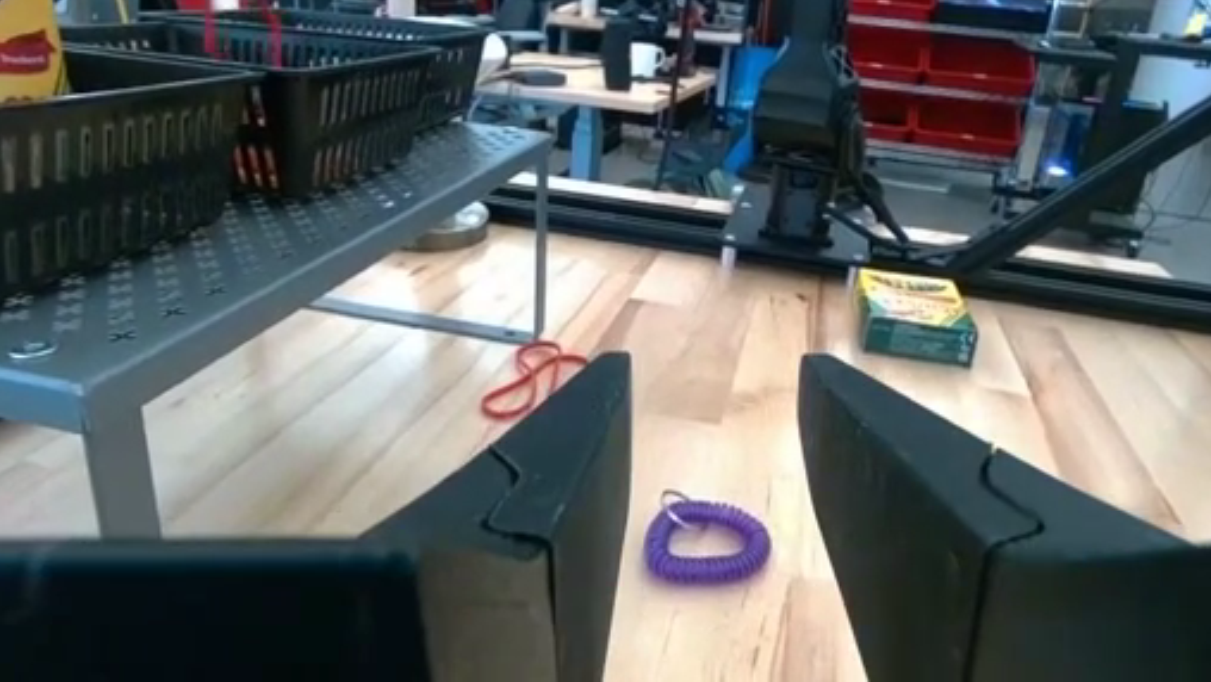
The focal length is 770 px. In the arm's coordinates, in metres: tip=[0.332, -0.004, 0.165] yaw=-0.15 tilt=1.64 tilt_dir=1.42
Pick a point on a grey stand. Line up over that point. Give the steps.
Grey stand: pixel (58, 361)
Going straight down, the gripper lands: below the picture
Error right in the picture: about -0.144 m
Error up in the picture: about 0.062 m
Picture right, in the arm's axes = (cos(yaw), sin(yaw)) = (cos(-0.15), sin(-0.15)) = (0.989, -0.149)
Picture up, in the arm's axes = (-sin(yaw), cos(yaw)) = (0.149, 0.989)
Move = error right * picture right + error up * picture up = -0.144 * (0.989, -0.149) + 0.062 * (0.149, 0.989) = (-0.133, 0.083) m
Goal = tip + move = (0.332, -0.004) + (-0.133, 0.083) = (0.199, 0.079) m
Length of the move = sqrt((-0.133)^2 + 0.083^2) = 0.157 m
Lined up to begin with (within 0.02 m)? 0.157 >= 0.02, so no
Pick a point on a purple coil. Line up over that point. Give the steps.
Purple coil: pixel (730, 566)
Going straight down, the gripper lands: below the picture
Error right in the picture: about 0.036 m
Error up in the picture: about 0.173 m
Picture right, in the arm's axes = (cos(yaw), sin(yaw)) = (cos(-0.15), sin(-0.15)) = (0.989, -0.149)
Picture up, in the arm's axes = (-sin(yaw), cos(yaw)) = (0.149, 0.989)
Move = error right * picture right + error up * picture up = 0.036 * (0.989, -0.149) + 0.173 * (0.149, 0.989) = (0.061, 0.166) m
Goal = tip + move = (0.332, -0.004) + (0.061, 0.166) = (0.393, 0.162) m
Length of the move = sqrt(0.061^2 + 0.166^2) = 0.177 m
Lined up to begin with (within 0.02 m)? 0.177 >= 0.02, so no
